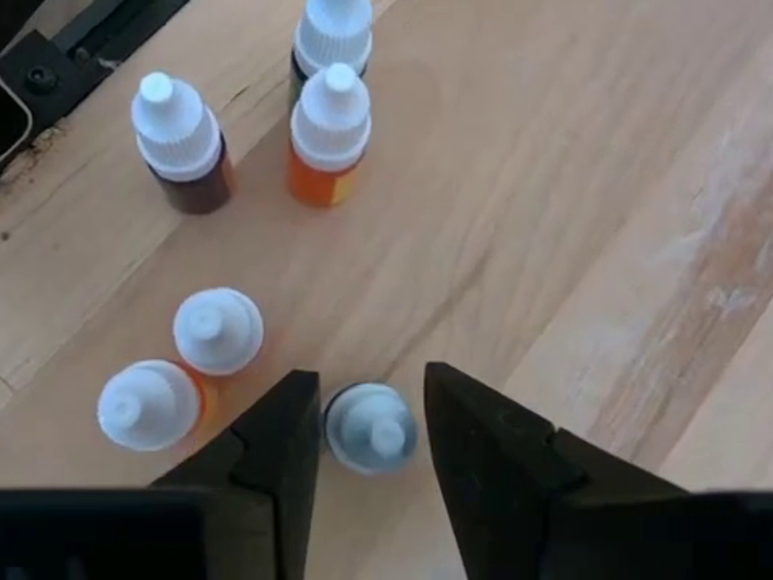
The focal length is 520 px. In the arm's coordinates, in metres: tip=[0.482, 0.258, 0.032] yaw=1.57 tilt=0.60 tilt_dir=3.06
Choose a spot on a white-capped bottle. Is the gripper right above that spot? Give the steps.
White-capped bottle: pixel (332, 39)
Spot straight below the gripper: (372, 382)
Error right in the picture ~ -0.010 m
Error up in the picture ~ 0.070 m
Picture right, in the arm's axes = (cos(yaw), sin(yaw)) = (cos(1.57), sin(1.57)) = (0.001, 1.000)
Picture up, in the arm's axes = (-sin(yaw), cos(yaw)) = (-1.000, 0.001)
Move = error right * picture right + error up * picture up = -0.010 * (0.001, 1.000) + 0.070 * (-1.000, 0.001) = (-0.070, -0.010) m
Target = tip + move = (0.482, 0.258) + (-0.070, -0.010) = (0.412, 0.248) m
Distance to move = sqrt((-0.070)**2 + (-0.010)**2) = 0.071 m
Lined up (within 0.02 m)? 0.071 >= 0.02, so no
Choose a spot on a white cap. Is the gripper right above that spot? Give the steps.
White cap: pixel (218, 321)
Spot straight below the gripper: (372, 382)
Error right in the picture ~ -0.031 m
Error up in the picture ~ 0.010 m
Picture right, in the arm's axes = (cos(yaw), sin(yaw)) = (cos(1.57), sin(1.57)) = (0.001, 1.000)
Picture up, in the arm's axes = (-sin(yaw), cos(yaw)) = (-1.000, 0.001)
Move = error right * picture right + error up * picture up = -0.031 * (0.001, 1.000) + 0.010 * (-1.000, 0.001) = (-0.010, -0.031) m
Target = tip + move = (0.482, 0.258) + (-0.010, -0.031) = (0.472, 0.227) m
Distance to move = sqrt((-0.010)**2 + (-0.031)**2) = 0.033 m
Lined up (within 0.02 m)? 0.033 >= 0.02, so no
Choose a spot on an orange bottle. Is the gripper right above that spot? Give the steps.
Orange bottle: pixel (332, 107)
Spot straight below the gripper: (372, 382)
Error right in the picture ~ -0.011 m
Error up in the picture ~ 0.053 m
Picture right, in the arm's axes = (cos(yaw), sin(yaw)) = (cos(1.57), sin(1.57)) = (0.001, 1.000)
Picture up, in the arm's axes = (-sin(yaw), cos(yaw)) = (-1.000, 0.001)
Move = error right * picture right + error up * picture up = -0.011 * (0.001, 1.000) + 0.053 * (-1.000, 0.001) = (-0.053, -0.011) m
Target = tip + move = (0.482, 0.258) + (-0.053, -0.011) = (0.429, 0.247) m
Distance to move = sqrt((-0.053)**2 + (-0.011)**2) = 0.054 m
Lined up (within 0.02 m)? 0.054 >= 0.02, so no
